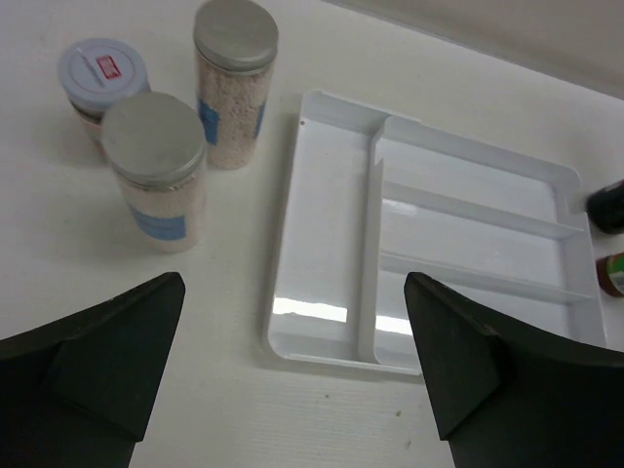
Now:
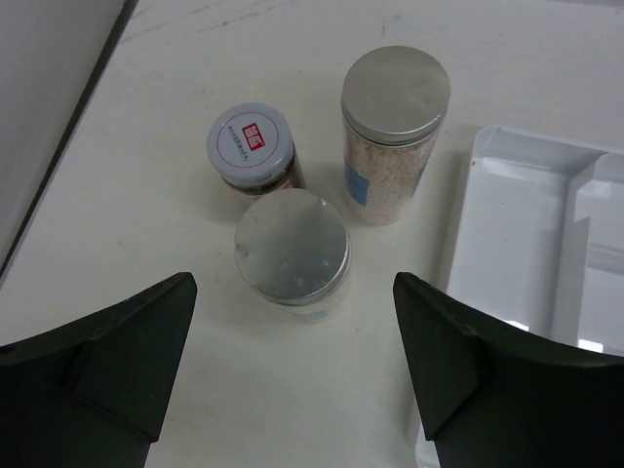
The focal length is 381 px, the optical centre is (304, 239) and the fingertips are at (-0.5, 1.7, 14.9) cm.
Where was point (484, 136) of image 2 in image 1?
[308, 98]
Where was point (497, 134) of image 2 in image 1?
[319, 97]
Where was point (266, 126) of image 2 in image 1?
[122, 60]
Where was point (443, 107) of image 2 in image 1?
[273, 46]
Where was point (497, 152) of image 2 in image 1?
[319, 114]
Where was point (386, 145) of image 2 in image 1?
[232, 71]
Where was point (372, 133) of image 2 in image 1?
[221, 58]
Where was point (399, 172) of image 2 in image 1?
[243, 103]
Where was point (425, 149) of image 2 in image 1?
[263, 84]
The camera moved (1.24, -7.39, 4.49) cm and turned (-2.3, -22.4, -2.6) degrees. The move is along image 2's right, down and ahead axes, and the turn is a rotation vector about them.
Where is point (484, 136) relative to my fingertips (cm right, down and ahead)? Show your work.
Match in image 1: (308, 98)
Lens distortion: small
Corrected for the turn = (308, 98) rotated by (2.3, 22.4, 2.6) degrees = (475, 70)
Parallax in y = 70 - 136 = -66 px
Pixels from centre = 70 - 239 = -169 px
Depth = (focal length * move down - pixels from centre * move ahead) / parallax = (381 * (-7.39) - (-169) * 4.49) / (-66) = (-2815.59 - (-758.81)) / (-66) = -2056.78 / (-66) = 31.2 cm
Right of the camera = (x - centre x) * depth / focal length = (484 - 304) * 31.2 / 381 = 14.7 cm
Down from the camera = (y - centre y) * depth / focal length = (136 - 239) * 31.2 / 381 = -8.4 cm
Offset = (right, down, depth) - fingertips = (14.7, -8.4, 31.2) - (-0.5, 1.7, 14.9) = (15.2, -10.1, 16.3) cm
Would the fingertips close on that exact spot? no
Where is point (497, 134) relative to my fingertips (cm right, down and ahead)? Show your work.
Match in image 1: (319, 97)
Lens distortion: small
Corrected for the turn = (319, 97) rotated by (2.3, 22.4, 2.6) degrees = (489, 68)
Parallax in y = 68 - 134 = -66 px
Pixels from centre = 68 - 239 = -171 px
Depth = (focal length * move down - pixels from centre * move ahead) / parallax = (381 * (-7.39) - (-171) * 4.49) / (-66) = (-2815.59 - (-767.79)) / (-66) = -2047.8 / (-66) = 31.0 cm
Right of the camera ≈ 15.8 cm
Down from the camera ≈ -8.7 cm
Offset = (right, down, depth) - fingertips = (15.8, -8.7, 31.0) - (-0.5, 1.7, 14.9) = (16.3, -10.4, 16.1) cm
Would the fingertips close on that exact spot? no
